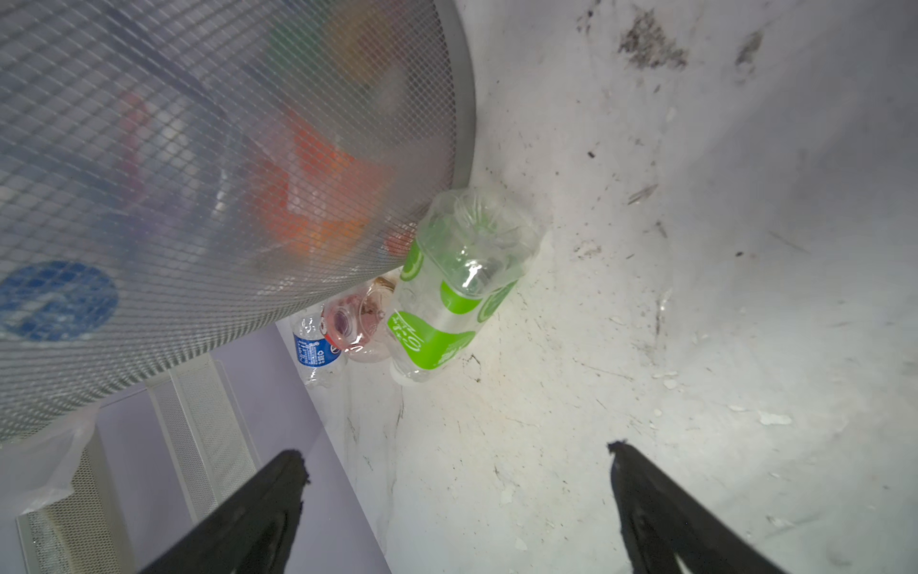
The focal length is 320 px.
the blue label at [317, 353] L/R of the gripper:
Left
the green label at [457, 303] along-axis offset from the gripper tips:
8 centimetres
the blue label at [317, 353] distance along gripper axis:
26 centimetres
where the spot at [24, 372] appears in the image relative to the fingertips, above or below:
Above
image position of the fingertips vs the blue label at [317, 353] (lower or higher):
Lower
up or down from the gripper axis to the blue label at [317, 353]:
Down
